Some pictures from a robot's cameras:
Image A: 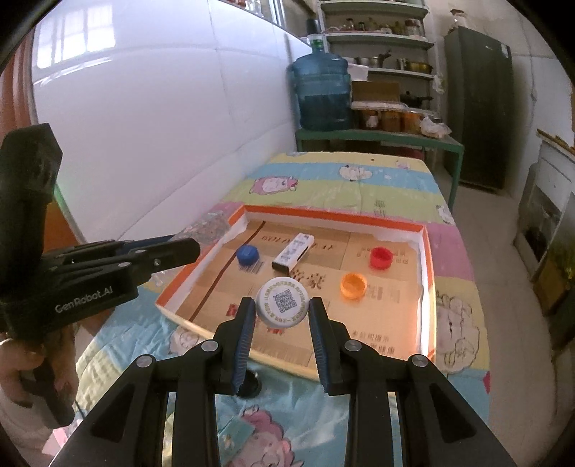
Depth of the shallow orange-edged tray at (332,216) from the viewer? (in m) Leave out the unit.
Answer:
0.325
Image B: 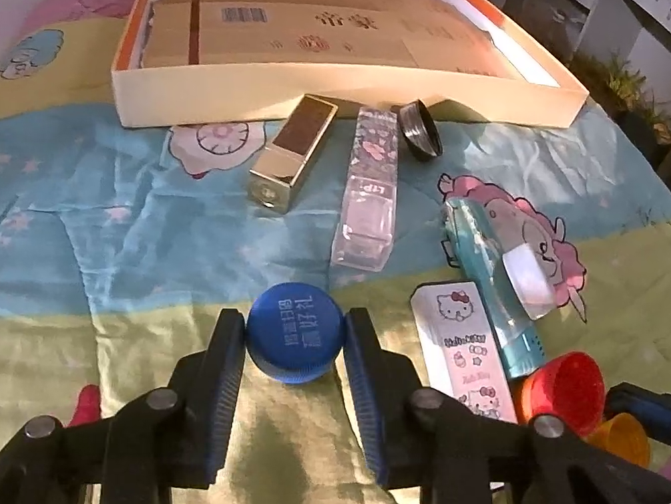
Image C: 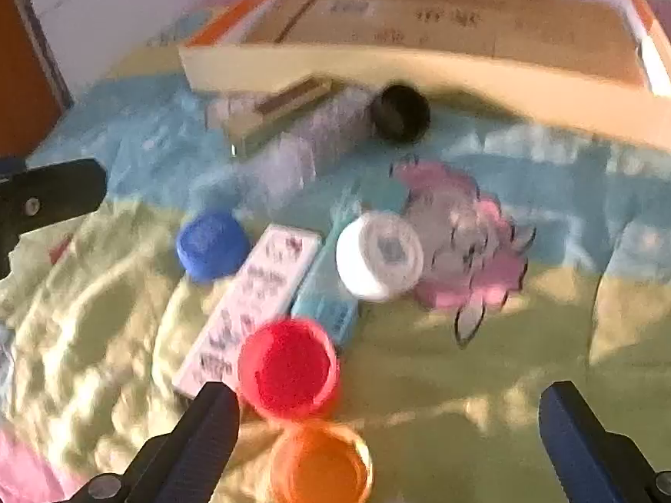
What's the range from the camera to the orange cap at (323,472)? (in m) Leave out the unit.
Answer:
0.132
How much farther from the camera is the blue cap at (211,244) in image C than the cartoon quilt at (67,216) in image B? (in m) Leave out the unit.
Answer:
0.029
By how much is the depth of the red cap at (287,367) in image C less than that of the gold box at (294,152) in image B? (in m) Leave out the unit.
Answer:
0.029
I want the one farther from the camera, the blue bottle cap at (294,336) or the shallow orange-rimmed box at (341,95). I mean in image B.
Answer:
shallow orange-rimmed box
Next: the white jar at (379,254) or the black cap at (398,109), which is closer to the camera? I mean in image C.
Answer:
white jar
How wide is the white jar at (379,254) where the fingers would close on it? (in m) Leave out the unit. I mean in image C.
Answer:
0.032
